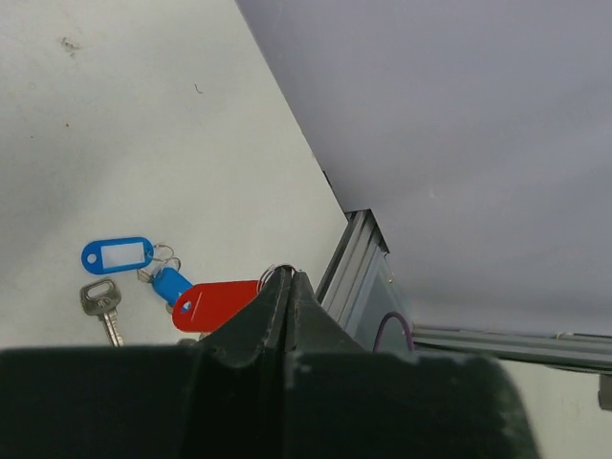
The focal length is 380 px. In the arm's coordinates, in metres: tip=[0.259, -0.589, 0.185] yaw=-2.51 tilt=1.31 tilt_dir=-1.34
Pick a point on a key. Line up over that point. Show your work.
Key: at (100, 296)
Where the gripper would land: (91, 287)
Gap right in the image ≈ 0.007 m
Gap up in the image ≈ -0.005 m
Image right, in the arm's axes = (cos(yaw), sin(yaw)) = (cos(-2.51), sin(-2.51)) = (-0.807, -0.590)
Image up, in the arm's axes = (-sin(yaw), cos(yaw)) = (0.590, -0.807)
Move = gap right · image right + gap up · image up = 0.007 · (-0.807, -0.590) + (-0.005) · (0.590, -0.807) = (-0.009, 0.000) m
Target = tip + move = (0.259, -0.589) + (-0.009, 0.000) = (0.250, -0.589) m
Length of the move = √((-0.009)² + 0.000²) = 0.009 m
Lined up before the move (within 0.02 m)? 0.009 < 0.02, so yes
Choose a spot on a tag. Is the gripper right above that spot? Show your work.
Tag: at (124, 253)
Where the gripper would land: (91, 287)
Gap right in the image ≈ 0.019 m
Gap up in the image ≈ 0.024 m
Image right, in the arm's axes = (cos(yaw), sin(yaw)) = (cos(-2.51), sin(-2.51)) = (-0.807, -0.590)
Image up, in the arm's axes = (-sin(yaw), cos(yaw)) = (0.590, -0.807)
Move = gap right · image right + gap up · image up = 0.019 · (-0.807, -0.590) + 0.024 · (0.590, -0.807) = (-0.001, -0.031) m
Target = tip + move = (0.259, -0.589) + (-0.001, -0.031) = (0.258, -0.620) m
Length of the move = √((-0.001)² + (-0.031)²) = 0.031 m
Lined up (within 0.02 m)? 0.031 ≥ 0.02, so no
